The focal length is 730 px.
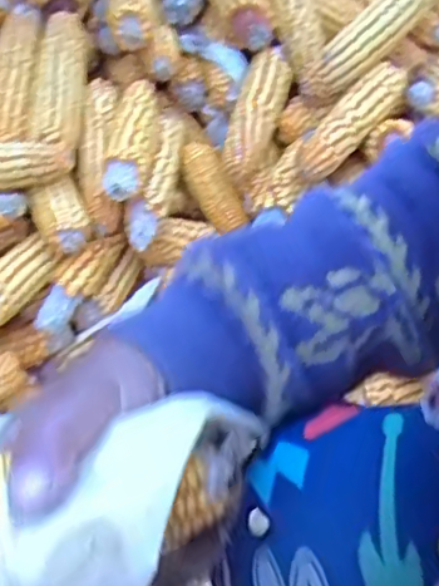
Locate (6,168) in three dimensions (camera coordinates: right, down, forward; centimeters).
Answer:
(-21.5, -12.6, 73.8)

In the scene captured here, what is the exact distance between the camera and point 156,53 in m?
0.816

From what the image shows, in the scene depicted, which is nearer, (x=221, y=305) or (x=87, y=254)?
(x=221, y=305)

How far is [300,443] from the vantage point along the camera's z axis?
29.7 cm

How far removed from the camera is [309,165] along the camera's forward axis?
0.752m

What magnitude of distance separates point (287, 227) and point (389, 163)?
6.4 cm

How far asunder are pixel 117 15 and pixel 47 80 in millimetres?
103

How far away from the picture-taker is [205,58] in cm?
84.9

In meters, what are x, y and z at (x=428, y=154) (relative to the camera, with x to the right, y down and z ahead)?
(0.103, -0.068, 0.358)

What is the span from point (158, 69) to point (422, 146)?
516 millimetres

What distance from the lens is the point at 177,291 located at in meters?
0.326

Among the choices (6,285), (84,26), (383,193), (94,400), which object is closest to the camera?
(94,400)

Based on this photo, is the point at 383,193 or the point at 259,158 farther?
the point at 259,158

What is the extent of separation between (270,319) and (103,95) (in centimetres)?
57.9

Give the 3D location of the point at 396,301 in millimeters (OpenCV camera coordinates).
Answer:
(81, 4, 330)

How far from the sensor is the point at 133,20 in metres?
0.779

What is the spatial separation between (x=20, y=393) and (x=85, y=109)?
12.20 inches

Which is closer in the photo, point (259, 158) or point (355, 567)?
point (355, 567)

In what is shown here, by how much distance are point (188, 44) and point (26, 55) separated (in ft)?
0.624

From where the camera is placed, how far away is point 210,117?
2.865 ft

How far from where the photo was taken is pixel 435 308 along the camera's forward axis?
1.143ft

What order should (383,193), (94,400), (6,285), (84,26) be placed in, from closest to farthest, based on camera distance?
(94,400), (383,193), (6,285), (84,26)

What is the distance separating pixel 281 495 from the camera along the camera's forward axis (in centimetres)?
28.2
